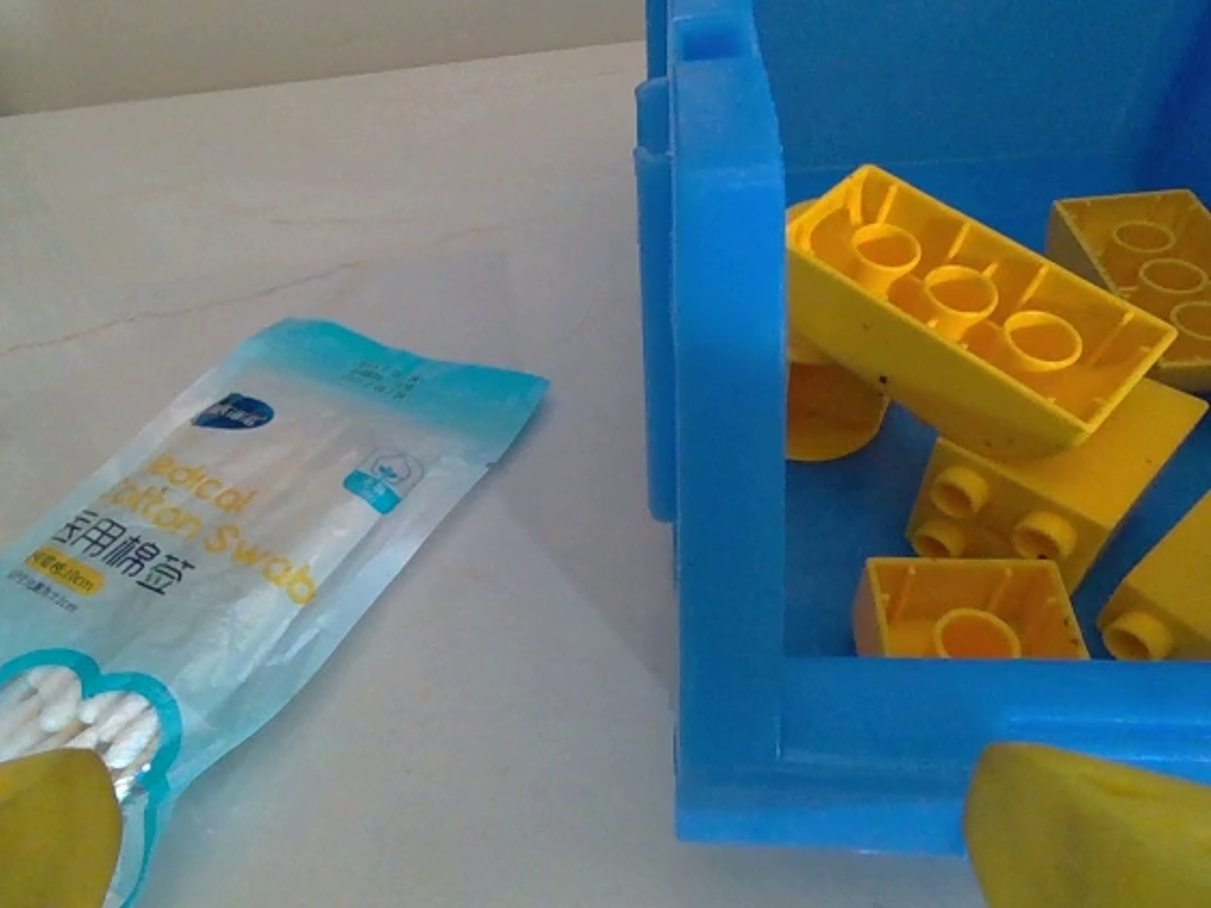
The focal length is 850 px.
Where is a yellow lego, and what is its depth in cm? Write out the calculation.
Location: (992, 343)
Edge pixels: (912, 411), (1005, 239)
Size in the image = sqrt((1005 - 912)**2 + (411 - 239)**2) = 196 px
Physical size ~ 3.7 cm
Depth = focal length * physical size / size in the image = 850 * 3.7 / 196 = 16.0 cm
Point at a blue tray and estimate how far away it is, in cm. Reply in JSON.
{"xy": [1012, 84], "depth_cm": 23.6}
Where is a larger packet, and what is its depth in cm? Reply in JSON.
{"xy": [166, 607], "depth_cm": 17.6}
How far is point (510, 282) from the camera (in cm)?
26.1
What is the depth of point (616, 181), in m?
0.292
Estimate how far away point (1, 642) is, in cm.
17.4
